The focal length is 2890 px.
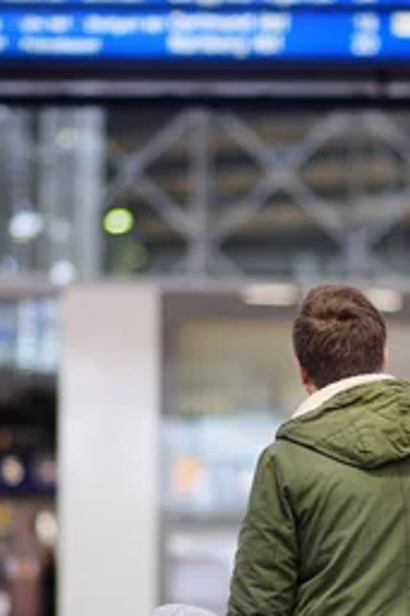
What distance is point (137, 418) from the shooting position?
17.6 metres

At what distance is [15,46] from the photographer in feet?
38.8

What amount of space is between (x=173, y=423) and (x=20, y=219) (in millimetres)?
22469

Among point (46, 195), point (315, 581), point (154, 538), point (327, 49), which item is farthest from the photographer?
point (46, 195)

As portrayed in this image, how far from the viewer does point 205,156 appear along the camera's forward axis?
44.7 metres

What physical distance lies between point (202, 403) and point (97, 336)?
798 mm

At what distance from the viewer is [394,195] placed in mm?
45201

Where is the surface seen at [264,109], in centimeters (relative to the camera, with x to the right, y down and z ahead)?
(27, -88, 1282)

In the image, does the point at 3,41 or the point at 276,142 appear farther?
the point at 276,142

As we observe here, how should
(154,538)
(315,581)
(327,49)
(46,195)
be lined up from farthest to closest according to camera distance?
(46,195)
(154,538)
(327,49)
(315,581)

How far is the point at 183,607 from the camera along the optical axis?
5816mm

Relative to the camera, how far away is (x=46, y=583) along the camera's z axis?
26.5 metres

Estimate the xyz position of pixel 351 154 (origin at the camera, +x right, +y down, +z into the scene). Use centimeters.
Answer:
(229, -240, 4541)

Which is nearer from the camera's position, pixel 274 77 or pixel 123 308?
pixel 274 77

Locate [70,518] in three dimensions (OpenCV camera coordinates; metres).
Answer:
(-0.82, 1.29, 17.62)

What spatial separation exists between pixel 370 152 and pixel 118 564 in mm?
28569

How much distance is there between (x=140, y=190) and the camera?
4418cm

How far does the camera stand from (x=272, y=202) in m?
45.6

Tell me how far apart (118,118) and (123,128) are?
0.24m

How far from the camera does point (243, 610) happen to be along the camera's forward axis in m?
5.64

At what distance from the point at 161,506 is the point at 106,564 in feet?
1.59

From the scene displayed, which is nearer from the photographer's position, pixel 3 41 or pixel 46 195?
pixel 3 41

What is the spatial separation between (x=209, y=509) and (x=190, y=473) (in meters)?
0.25
